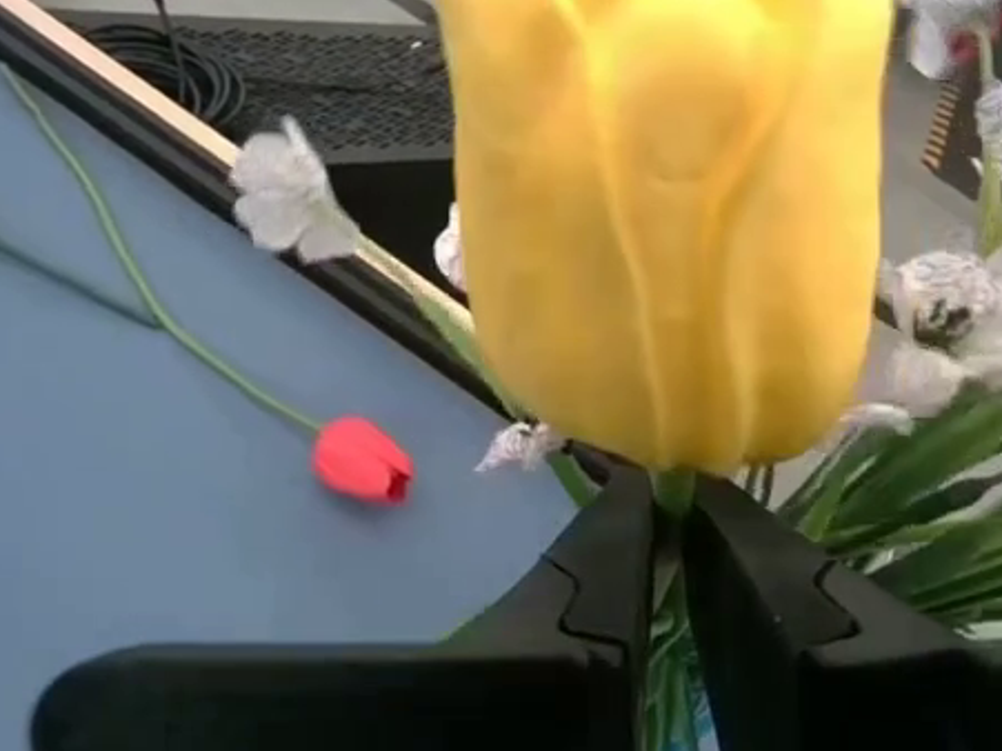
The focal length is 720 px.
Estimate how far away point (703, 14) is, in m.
0.074
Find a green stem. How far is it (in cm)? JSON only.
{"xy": [178, 332], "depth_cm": 35.8}
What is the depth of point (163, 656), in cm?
3.4
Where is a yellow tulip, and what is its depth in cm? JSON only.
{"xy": [667, 94], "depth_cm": 7.6}
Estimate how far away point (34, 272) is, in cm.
35.1
